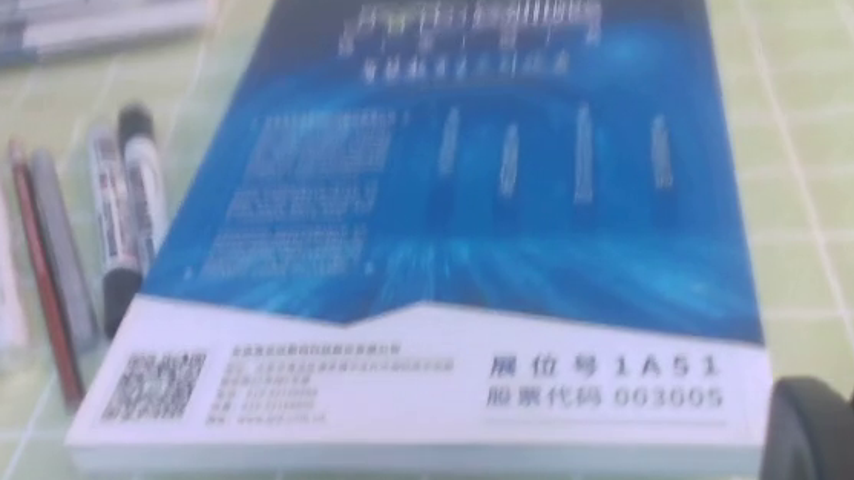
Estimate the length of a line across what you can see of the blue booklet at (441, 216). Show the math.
Physical size ≈ 21.0 cm
Edge pixels: (177, 215), (741, 219)
Apparent size = sqrt((741 - 177)^2 + (219 - 215)^2) = 564 px
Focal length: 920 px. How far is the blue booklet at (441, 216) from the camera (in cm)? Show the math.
Distance = focal length * physical size / apparent size = 920 * 21.0 / 564 = 34.3 cm
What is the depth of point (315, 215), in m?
0.349
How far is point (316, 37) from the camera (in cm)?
44.6
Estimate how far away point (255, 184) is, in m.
0.366
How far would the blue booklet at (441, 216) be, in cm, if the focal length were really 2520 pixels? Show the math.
Distance = focal length * physical size / apparent size = 2520 * 21.0 / 564 = 93.8 cm
